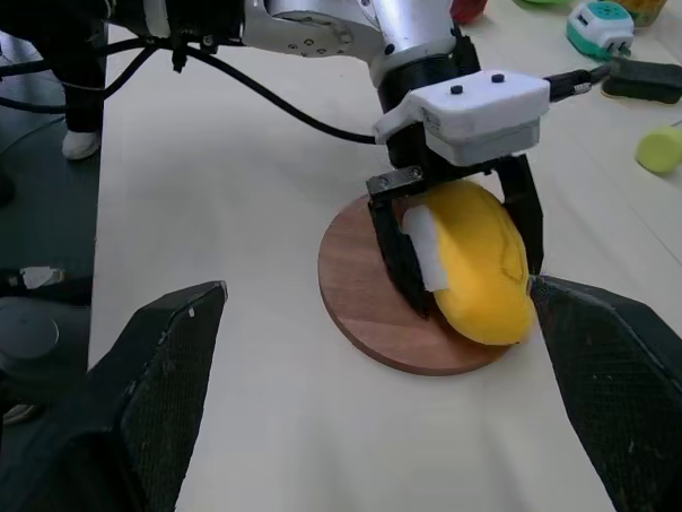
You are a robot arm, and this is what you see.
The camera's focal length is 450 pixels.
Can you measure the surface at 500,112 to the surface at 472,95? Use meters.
Around 0.015 meters.
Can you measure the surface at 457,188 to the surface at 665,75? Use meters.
Around 0.331 meters.
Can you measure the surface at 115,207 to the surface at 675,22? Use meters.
Around 0.639 meters.
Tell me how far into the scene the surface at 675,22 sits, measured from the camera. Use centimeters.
Around 52.6 centimeters.
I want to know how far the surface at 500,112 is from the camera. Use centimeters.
Estimated at 17.9 centimeters.
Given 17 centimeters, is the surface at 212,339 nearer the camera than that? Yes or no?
yes
